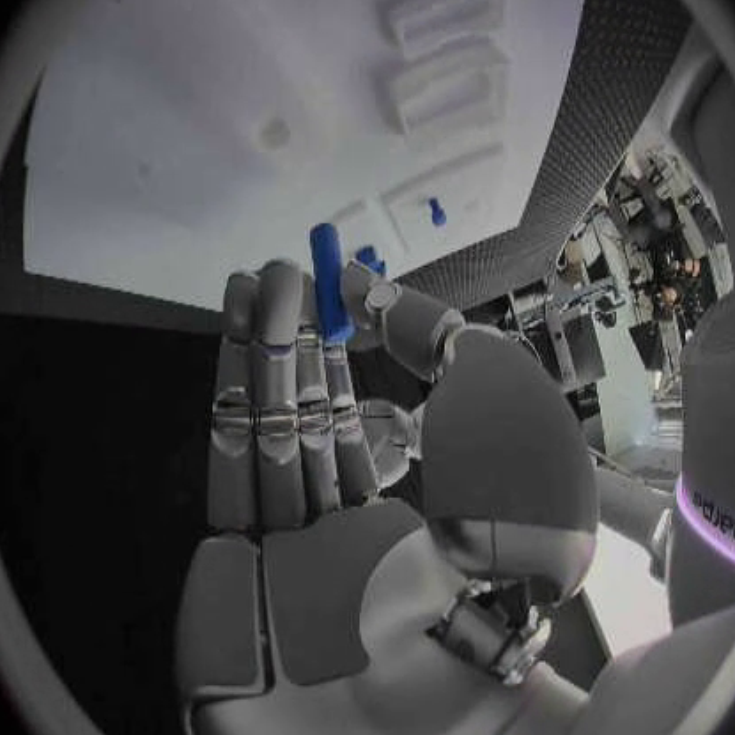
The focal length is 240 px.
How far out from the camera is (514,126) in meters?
0.129

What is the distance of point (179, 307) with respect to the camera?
0.227 metres

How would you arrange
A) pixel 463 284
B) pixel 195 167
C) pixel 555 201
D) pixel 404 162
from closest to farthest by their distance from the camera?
pixel 195 167 < pixel 404 162 < pixel 555 201 < pixel 463 284

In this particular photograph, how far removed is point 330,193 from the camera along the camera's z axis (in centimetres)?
17.2

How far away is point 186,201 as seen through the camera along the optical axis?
0.125 metres

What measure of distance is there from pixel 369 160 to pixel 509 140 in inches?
4.77

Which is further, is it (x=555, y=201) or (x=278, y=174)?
(x=555, y=201)

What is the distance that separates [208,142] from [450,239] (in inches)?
11.00

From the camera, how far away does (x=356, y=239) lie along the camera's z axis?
0.784 ft

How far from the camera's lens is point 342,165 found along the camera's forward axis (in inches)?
5.89

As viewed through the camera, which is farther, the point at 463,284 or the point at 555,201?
the point at 463,284

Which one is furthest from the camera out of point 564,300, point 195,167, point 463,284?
point 564,300

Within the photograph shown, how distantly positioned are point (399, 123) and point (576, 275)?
1582 mm

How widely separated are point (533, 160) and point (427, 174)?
11.6 centimetres

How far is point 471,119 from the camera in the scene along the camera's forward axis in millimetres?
125

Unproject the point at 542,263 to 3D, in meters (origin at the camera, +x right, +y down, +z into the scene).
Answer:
(0.415, -0.201, 0.449)

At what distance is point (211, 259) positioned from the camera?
0.188m

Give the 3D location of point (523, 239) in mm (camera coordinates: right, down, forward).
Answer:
(266, -177, 331)

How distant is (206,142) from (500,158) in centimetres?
22.8

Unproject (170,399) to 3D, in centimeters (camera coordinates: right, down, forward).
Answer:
(-27.5, 3.6, 26.7)

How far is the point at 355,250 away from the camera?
25.5 cm

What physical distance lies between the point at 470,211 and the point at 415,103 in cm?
14.8

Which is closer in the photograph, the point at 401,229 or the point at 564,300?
the point at 401,229
